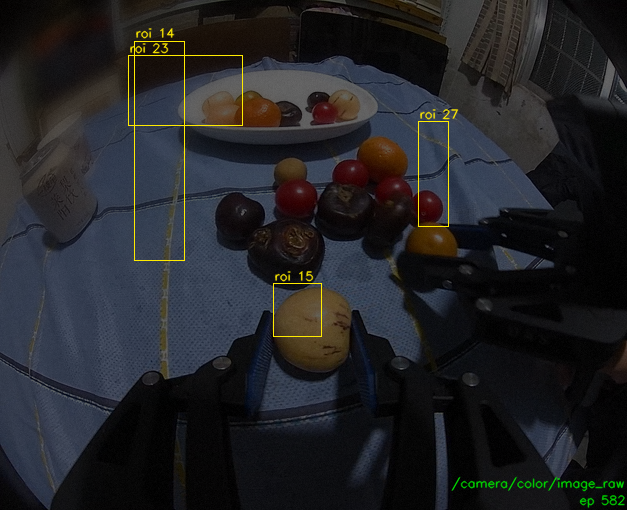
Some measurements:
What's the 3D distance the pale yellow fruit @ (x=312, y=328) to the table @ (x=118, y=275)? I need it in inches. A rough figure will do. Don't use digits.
six inches

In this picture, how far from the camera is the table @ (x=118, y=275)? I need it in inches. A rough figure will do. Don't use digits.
five inches

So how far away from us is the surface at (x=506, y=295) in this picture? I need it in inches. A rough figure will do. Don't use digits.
three inches

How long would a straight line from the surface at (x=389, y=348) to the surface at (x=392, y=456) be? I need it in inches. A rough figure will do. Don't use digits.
two inches

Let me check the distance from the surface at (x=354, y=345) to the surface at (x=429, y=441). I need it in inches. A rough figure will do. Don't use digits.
two inches

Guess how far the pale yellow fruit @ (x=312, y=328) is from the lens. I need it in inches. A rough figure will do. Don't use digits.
four inches

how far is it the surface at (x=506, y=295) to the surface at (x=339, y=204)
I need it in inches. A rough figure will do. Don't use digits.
five inches

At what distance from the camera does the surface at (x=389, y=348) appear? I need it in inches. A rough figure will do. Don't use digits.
three inches

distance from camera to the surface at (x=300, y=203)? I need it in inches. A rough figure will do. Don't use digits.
six inches

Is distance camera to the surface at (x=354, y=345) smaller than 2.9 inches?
no

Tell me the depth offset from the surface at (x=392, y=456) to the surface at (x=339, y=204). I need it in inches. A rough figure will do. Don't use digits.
five inches

